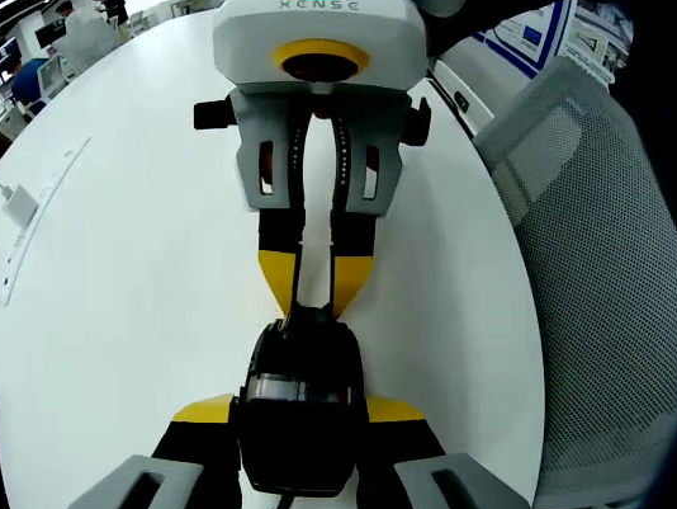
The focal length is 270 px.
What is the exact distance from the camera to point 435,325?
182mm

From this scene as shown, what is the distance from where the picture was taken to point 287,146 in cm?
12.4

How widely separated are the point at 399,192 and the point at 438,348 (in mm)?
140

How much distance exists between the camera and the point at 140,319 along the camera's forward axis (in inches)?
6.18

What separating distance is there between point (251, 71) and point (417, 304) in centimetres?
17.4

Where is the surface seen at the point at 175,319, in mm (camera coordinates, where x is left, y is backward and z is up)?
(114, -162, -45)

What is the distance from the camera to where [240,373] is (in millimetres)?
151

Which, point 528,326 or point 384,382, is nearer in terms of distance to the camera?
point 384,382

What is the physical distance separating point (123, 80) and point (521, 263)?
2.704 ft

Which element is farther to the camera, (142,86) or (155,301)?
(142,86)

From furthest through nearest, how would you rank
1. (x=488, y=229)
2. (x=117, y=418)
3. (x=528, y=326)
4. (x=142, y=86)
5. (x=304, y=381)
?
(x=142, y=86) → (x=488, y=229) → (x=528, y=326) → (x=117, y=418) → (x=304, y=381)

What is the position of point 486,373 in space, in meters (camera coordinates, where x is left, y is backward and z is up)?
(-0.114, -0.167, -0.087)

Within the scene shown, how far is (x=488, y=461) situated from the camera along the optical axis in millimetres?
133

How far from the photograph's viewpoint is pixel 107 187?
8.51 inches

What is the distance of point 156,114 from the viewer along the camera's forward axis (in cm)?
28.9

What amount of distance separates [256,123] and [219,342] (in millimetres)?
136

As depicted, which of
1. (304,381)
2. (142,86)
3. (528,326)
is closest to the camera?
(304,381)

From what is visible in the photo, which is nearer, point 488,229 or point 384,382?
point 384,382

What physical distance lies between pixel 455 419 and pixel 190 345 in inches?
7.51

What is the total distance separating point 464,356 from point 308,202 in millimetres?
174

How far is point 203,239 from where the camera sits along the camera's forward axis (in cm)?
19.5

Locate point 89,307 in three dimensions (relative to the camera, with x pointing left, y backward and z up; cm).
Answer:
(20.9, -15.2, -4.3)

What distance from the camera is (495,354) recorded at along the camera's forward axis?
0.175 metres
